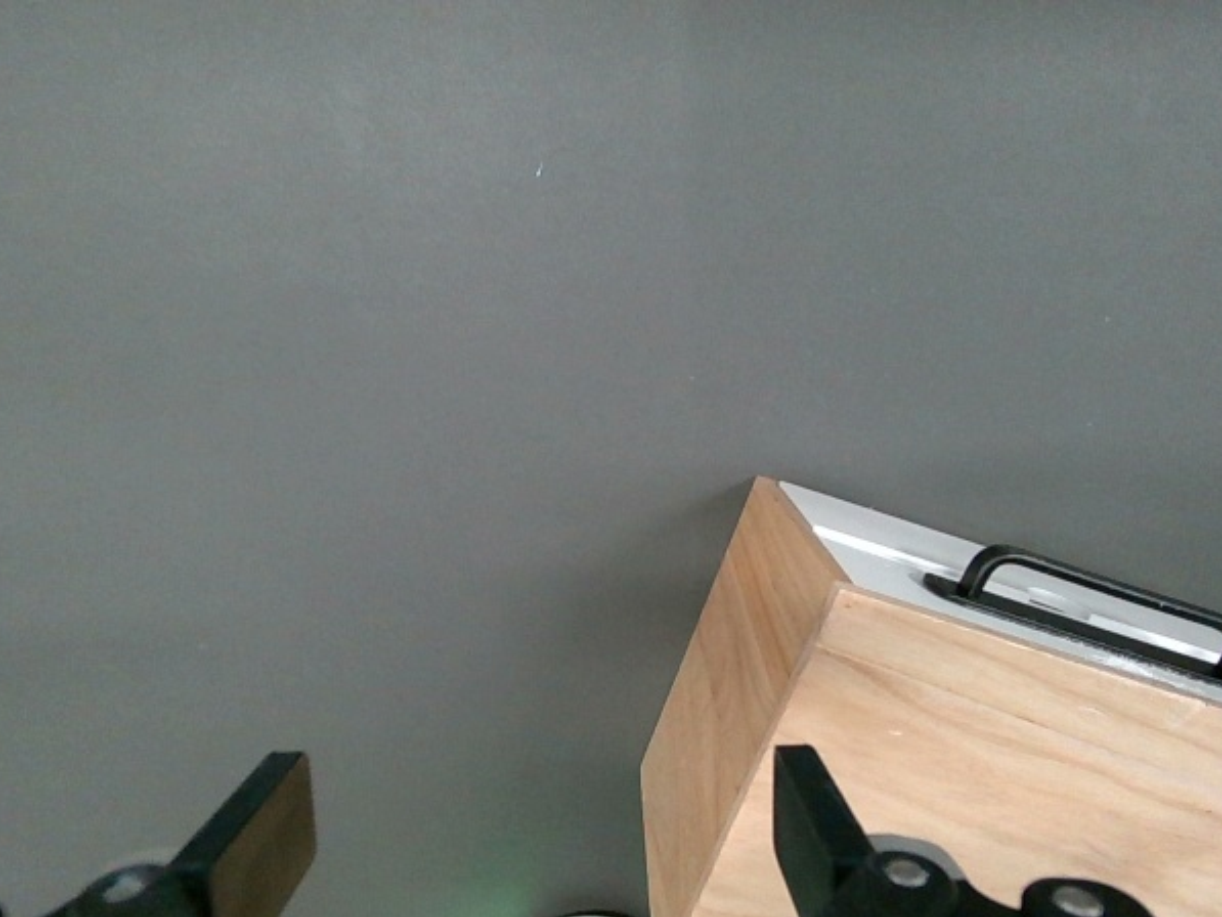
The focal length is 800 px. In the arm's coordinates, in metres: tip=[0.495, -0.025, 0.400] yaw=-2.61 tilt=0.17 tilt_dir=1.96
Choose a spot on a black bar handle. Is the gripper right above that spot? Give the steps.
Black bar handle: at (991, 557)
Going straight down, the gripper lands at: (594, 444)
Offset right in the picture ≈ 0.211 m
Offset up in the picture ≈ -0.035 m
Picture right, in the arm's axes = (cos(yaw), sin(yaw)) = (cos(-2.61), sin(-2.61)) = (-0.862, -0.507)
Picture up, in the arm's axes = (-sin(yaw), cos(yaw)) = (0.507, -0.862)
Move = offset right × picture right + offset up × picture up = 0.211 × (-0.862, -0.507) + (-0.035) × (0.507, -0.862) = (-0.200, -0.077) m
Target = tip + move = (0.495, -0.025) + (-0.200, -0.077) = (0.295, -0.102) m
Length of the move = √((-0.200)² + (-0.077)²) = 0.214 m
Lined up (within 0.02 m)? 0.214 ≥ 0.02, so no
